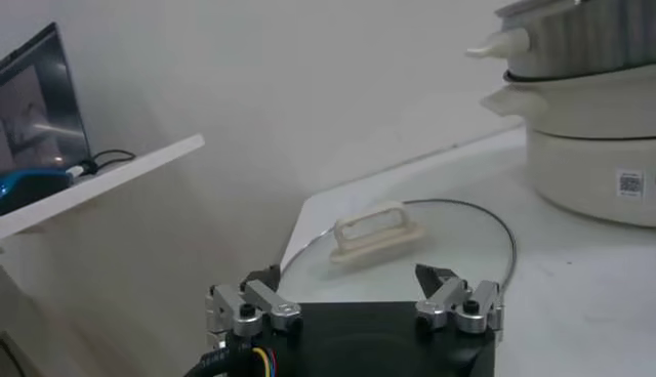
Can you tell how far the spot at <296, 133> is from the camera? 70.3 cm.
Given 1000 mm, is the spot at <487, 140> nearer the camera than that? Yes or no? Yes.
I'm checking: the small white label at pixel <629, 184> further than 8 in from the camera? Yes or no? Yes.
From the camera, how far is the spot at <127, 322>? 94.0 cm.
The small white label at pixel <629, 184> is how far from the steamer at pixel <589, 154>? 3.9 cm.
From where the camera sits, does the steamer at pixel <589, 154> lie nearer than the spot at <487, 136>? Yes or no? Yes.
